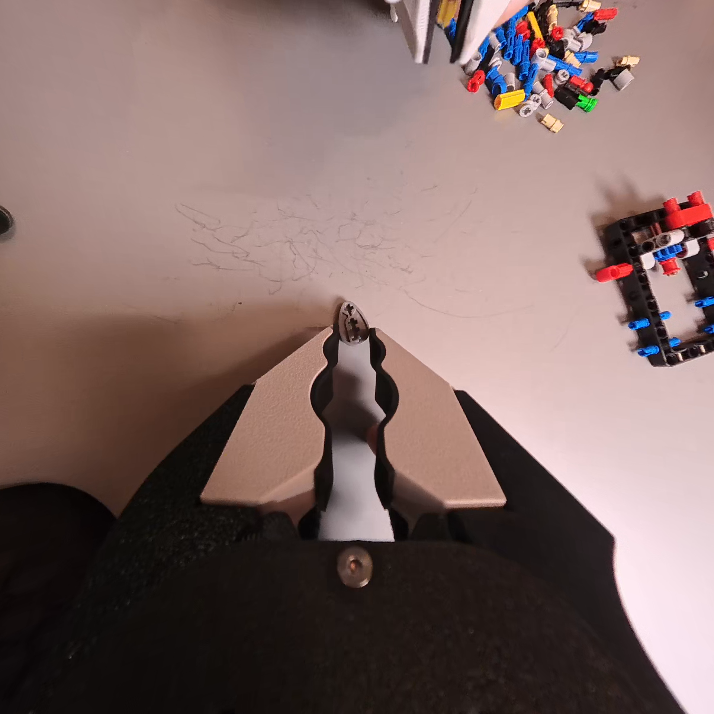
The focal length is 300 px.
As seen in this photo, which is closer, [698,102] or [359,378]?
[359,378]

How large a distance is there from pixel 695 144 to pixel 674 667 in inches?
12.21

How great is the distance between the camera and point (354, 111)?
17.4cm

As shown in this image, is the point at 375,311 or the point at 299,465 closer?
the point at 299,465

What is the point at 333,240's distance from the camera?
0.536ft

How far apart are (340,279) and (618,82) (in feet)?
0.732

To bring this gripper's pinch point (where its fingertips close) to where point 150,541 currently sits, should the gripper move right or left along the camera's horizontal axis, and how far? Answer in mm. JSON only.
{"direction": "left", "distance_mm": 39}

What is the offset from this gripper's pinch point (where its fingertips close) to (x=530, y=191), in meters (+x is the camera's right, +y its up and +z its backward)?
(0.104, 0.085, -0.027)

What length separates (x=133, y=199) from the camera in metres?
0.154

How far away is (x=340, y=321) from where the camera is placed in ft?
0.510

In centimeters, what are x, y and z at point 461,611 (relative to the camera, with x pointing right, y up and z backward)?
(1.6, -3.8, -4.5)

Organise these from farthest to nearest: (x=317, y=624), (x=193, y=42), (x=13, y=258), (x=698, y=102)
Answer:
(x=698, y=102), (x=193, y=42), (x=13, y=258), (x=317, y=624)

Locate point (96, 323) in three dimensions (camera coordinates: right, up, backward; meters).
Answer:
(-0.126, 0.016, -0.145)

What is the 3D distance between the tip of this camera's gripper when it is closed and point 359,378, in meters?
0.026

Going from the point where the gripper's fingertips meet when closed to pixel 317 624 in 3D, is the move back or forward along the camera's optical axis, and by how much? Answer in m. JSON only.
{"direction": "back", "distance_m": 0.109}

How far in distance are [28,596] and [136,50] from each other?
26.2 cm

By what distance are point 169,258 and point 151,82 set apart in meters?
0.100

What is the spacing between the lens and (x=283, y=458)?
72 mm

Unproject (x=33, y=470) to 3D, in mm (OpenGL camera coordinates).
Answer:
(-146, -51, -135)

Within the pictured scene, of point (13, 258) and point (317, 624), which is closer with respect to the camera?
point (317, 624)

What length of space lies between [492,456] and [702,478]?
0.643 ft

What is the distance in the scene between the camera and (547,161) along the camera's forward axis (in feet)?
0.602

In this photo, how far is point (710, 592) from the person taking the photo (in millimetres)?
163

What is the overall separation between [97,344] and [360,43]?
0.224m

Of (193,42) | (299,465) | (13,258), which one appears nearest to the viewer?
(299,465)

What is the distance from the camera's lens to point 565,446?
16.4cm

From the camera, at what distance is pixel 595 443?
166 millimetres
